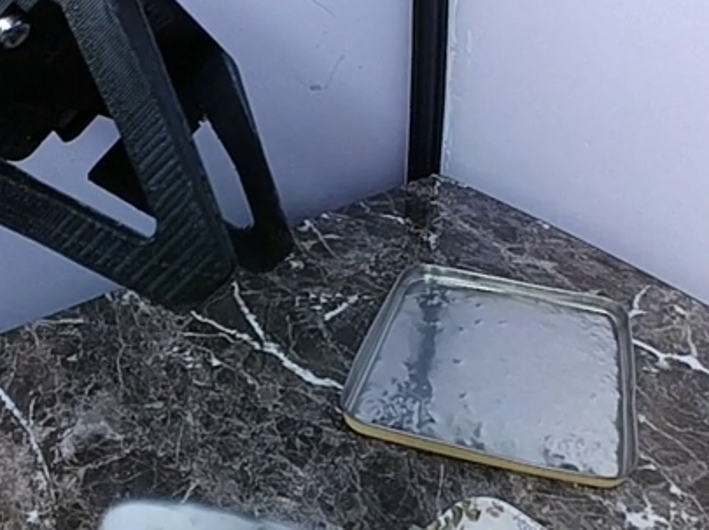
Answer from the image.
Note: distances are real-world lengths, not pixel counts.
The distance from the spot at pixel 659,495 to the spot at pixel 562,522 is 6.7 centimeters.
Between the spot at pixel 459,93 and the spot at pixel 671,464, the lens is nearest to the spot at pixel 671,464.
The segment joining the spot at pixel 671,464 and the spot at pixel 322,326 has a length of 26.0 centimeters.
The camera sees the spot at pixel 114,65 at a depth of 9.7 centimeters.
